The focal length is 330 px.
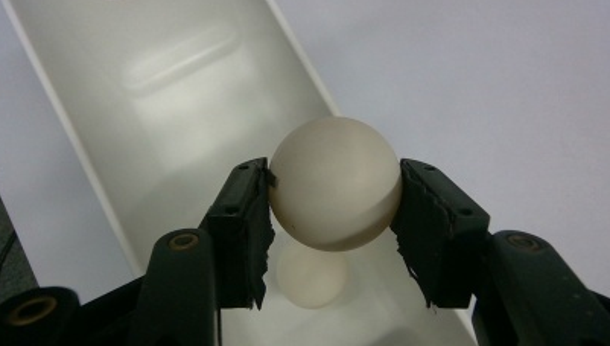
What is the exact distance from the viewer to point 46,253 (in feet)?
0.685

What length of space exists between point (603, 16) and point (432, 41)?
0.426 ft

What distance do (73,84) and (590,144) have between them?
12.50 inches

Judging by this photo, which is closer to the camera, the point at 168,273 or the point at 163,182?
the point at 168,273

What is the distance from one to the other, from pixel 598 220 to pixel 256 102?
24.2 cm

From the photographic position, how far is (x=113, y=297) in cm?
6.6

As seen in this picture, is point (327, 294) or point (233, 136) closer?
point (327, 294)

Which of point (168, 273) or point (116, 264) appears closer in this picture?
point (168, 273)

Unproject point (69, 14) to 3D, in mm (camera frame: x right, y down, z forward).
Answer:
(-122, -82, 170)

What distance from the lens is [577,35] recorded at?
0.795 ft

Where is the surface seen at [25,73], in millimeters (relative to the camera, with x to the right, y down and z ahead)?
(-196, -69, 229)

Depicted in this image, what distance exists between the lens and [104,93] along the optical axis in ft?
0.653

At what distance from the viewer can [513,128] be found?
229 millimetres

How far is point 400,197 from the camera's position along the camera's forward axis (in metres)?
0.099

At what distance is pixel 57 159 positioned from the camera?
21.9cm

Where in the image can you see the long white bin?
(177,90)

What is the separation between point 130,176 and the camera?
206 millimetres

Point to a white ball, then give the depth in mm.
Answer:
[323, 205], 89 mm

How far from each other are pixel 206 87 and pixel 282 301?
0.150 metres
